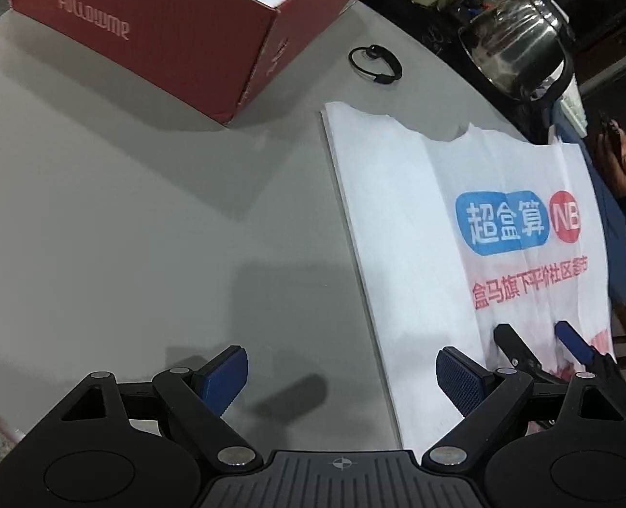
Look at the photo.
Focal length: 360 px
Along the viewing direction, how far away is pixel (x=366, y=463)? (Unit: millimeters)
approx. 58 mm
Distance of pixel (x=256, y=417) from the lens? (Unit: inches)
approx. 6.8 in
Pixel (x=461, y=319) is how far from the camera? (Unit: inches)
approx. 9.5 in
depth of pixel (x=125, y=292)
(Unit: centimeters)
approx. 16.2 cm
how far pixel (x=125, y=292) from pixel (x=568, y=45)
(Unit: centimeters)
approx. 49.8 cm
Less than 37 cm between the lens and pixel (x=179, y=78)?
yes
